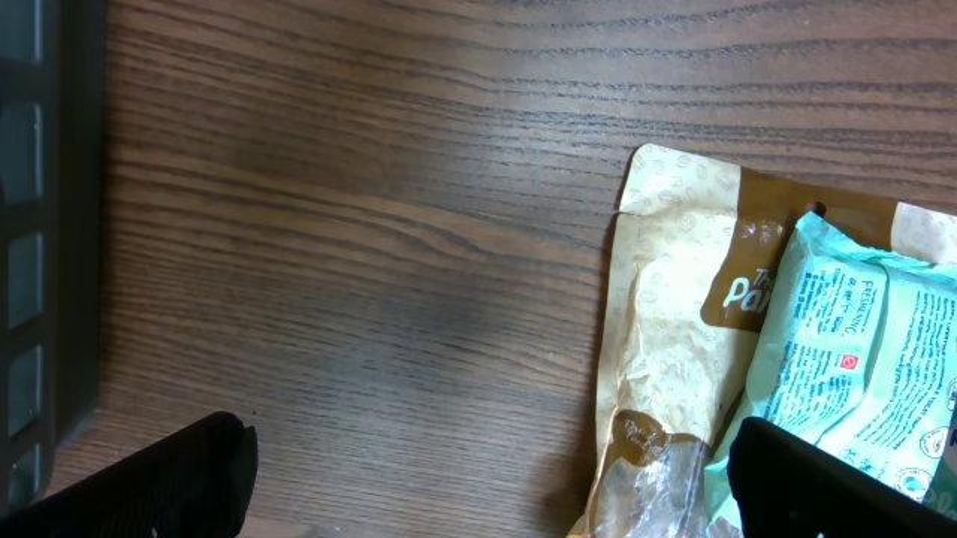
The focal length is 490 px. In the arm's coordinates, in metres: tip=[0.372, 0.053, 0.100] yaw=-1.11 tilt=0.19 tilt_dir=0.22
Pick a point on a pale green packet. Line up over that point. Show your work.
Pale green packet: pixel (853, 372)
Going straight down, the gripper lands at: (465, 283)
Gap right in the image: about 0.140 m
Gap up in the image: about -0.024 m
Image right, in the arm's axes = (cos(yaw), sin(yaw)) = (cos(-1.11), sin(-1.11)) = (0.445, -0.896)
Image up, in the arm's axes = (-sin(yaw), cos(yaw)) = (0.896, 0.445)
Move = gap right * image right + gap up * image up = 0.140 * (0.445, -0.896) + (-0.024) * (0.896, 0.445) = (0.041, -0.136) m
Goal = tip + move = (0.372, 0.053) + (0.041, -0.136) = (0.413, -0.083) m
Distance to move = sqrt(0.041^2 + (-0.136)^2) = 0.142 m
Lined up before the move (within 0.02 m)? 0.142 >= 0.02, so no
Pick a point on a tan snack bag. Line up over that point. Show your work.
Tan snack bag: pixel (709, 215)
Going straight down, the gripper lands at: (465, 283)
Gap right in the image: about 0.095 m
Gap up in the image: about 0.029 m
Image right, in the arm's axes = (cos(yaw), sin(yaw)) = (cos(-1.11), sin(-1.11)) = (0.445, -0.896)
Image up, in the arm's axes = (-sin(yaw), cos(yaw)) = (0.896, 0.445)
Move = gap right * image right + gap up * image up = 0.095 * (0.445, -0.896) + 0.029 * (0.896, 0.445) = (0.068, -0.072) m
Goal = tip + move = (0.372, 0.053) + (0.068, -0.072) = (0.440, -0.019) m
Distance to move = sqrt(0.068^2 + (-0.072)^2) = 0.099 m
Lined up before the move (within 0.02 m)? 0.099 >= 0.02, so no
